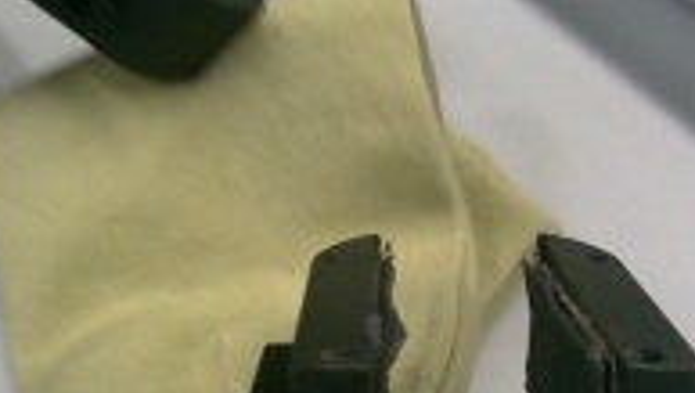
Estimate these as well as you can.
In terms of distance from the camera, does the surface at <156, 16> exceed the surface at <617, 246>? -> no
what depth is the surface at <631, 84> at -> The camera is 18.2 cm from the surface at <631, 84>.
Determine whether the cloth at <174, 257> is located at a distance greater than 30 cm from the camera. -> no
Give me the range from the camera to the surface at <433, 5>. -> Around 20.3 cm.
